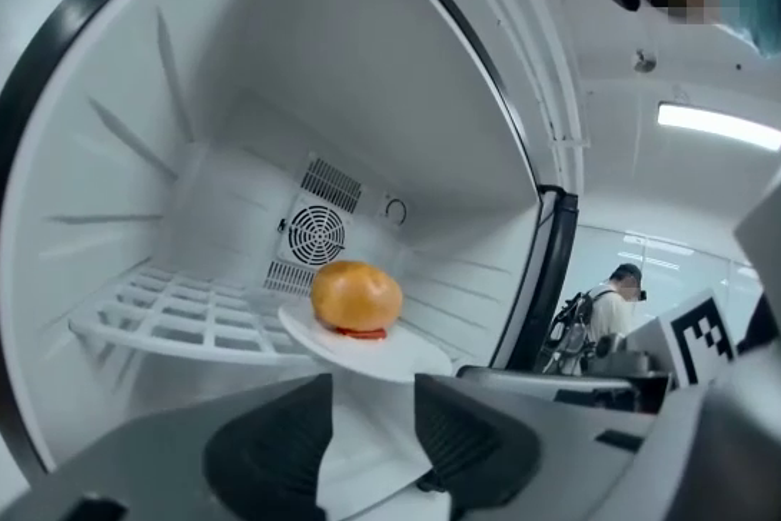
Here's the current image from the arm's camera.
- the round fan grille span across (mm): 77
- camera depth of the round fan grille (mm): 277
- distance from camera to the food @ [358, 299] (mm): 153
